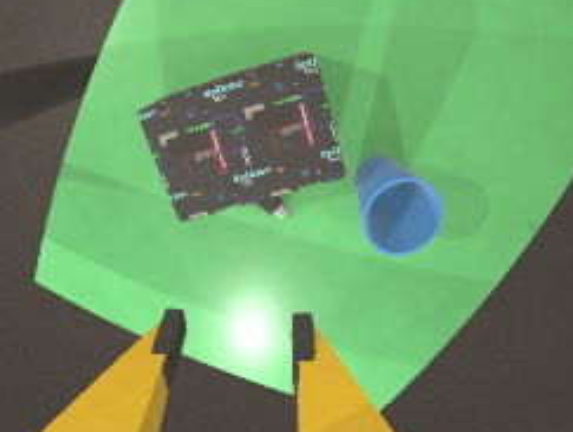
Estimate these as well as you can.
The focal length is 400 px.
Prompt: What depth does the camera see the box at 244,138 at?
A. 14.0 centimeters
B. 28.3 centimeters
Response: B.

Prompt: Tell which is farther away: the surface at 538,298 or the plug at 274,206.
A. the plug at 274,206
B. the surface at 538,298
Response: B.

Prompt: Relative to the camera, is the surface at 27,324 nearer than the cup at 397,208?
A. Yes
B. No
Response: B.

Prompt: The surface at 211,407: less than 100 centimeters from camera?
A. No
B. Yes
Response: A.

Prompt: What is the Euclidean distance between the box at 244,138 and the cup at 397,208?
A. 16.2 centimeters
B. 33.0 centimeters
C. 67.2 centimeters
D. 137.0 centimeters
Response: A.

Prompt: Give me the depth of the surface at 550,3.
A. 6.9 centimeters
B. 14.4 centimeters
C. 30.4 centimeters
D. 3.3 centimeters
Response: C.

